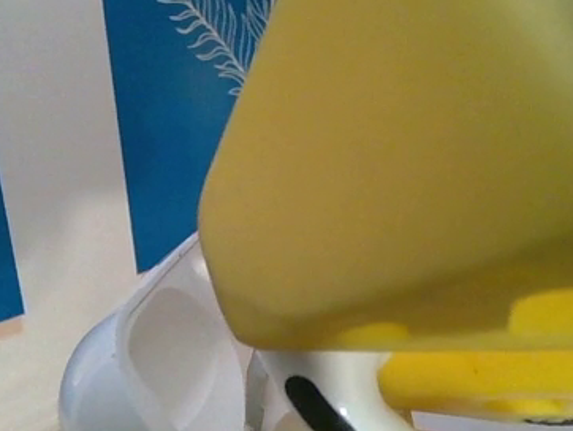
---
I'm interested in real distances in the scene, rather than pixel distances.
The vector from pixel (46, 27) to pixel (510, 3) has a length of 603 mm.
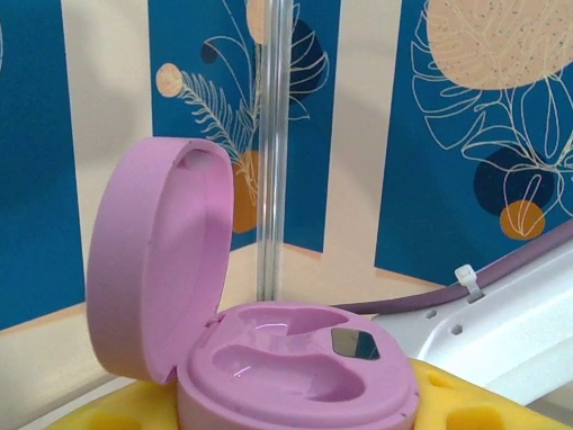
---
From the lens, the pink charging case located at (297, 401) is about 59 mm away.
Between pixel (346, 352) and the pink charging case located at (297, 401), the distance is 21 mm.
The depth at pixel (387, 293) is 803 mm.
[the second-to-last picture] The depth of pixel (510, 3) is 29 mm.
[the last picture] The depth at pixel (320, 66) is 810 mm.
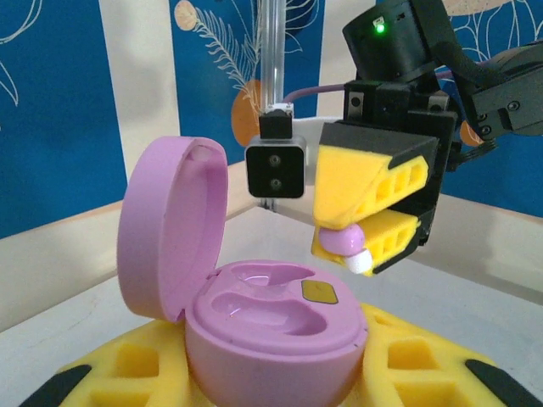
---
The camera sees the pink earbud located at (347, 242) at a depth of 143 mm.
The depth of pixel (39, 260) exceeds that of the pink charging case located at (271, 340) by 455 mm.
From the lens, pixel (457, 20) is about 568 mm away.
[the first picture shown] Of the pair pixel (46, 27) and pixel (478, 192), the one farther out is pixel (46, 27).
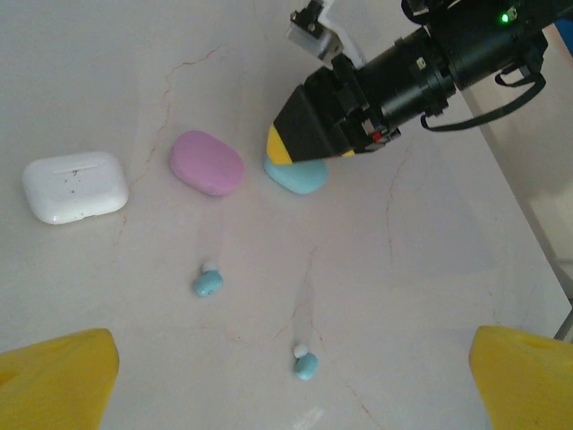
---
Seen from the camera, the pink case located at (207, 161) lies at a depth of 275 mm.
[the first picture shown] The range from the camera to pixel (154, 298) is 71 mm.
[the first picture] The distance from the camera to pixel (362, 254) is 38 mm.
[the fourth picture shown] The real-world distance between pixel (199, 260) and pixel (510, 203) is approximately 500 mm.
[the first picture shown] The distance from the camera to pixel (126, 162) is 645 mm.
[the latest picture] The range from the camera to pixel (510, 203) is 546 mm.
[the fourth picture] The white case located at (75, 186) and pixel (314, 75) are 183 mm apart.
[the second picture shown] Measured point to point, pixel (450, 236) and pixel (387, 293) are 159 mm apart.
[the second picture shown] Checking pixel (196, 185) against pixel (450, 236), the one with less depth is pixel (196, 185).
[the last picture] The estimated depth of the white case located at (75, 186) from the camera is 227 mm.
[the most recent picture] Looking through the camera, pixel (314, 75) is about 261 mm away.
